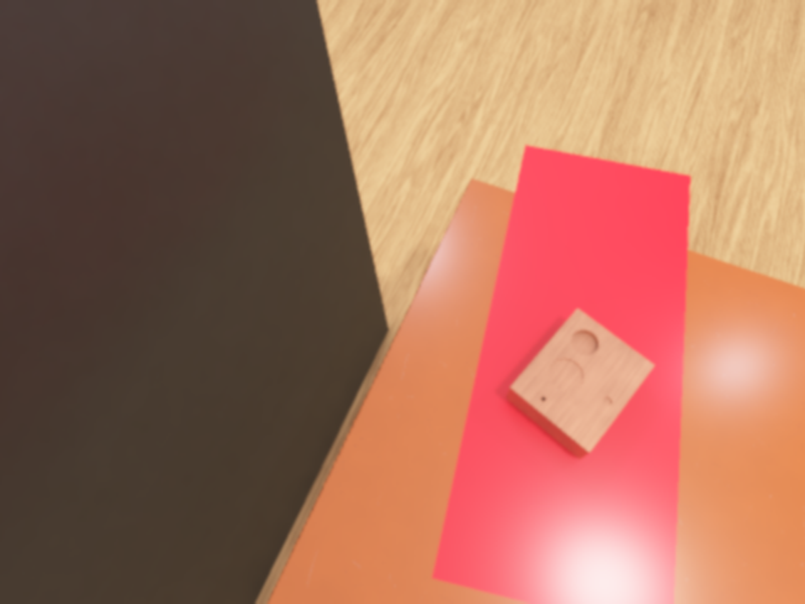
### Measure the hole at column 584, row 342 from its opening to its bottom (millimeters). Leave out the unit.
11

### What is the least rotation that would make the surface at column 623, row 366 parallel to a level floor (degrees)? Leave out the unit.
0

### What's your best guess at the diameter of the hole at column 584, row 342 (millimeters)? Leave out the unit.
38

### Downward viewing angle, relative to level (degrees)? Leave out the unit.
64

